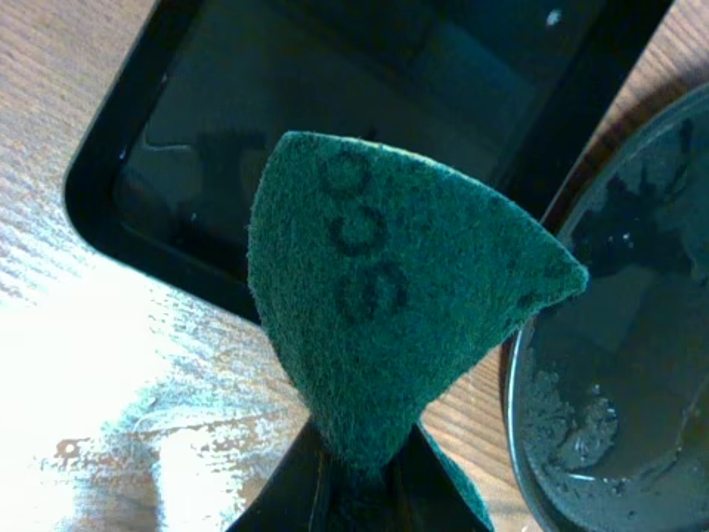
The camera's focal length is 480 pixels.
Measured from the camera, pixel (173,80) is 8.4 in away.
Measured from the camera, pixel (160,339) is 9.4 in away.
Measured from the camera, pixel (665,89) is 11.0 in away.
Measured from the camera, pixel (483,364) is 11.5 in away.
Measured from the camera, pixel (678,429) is 13.4 in away.
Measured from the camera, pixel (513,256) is 3.0 in away.
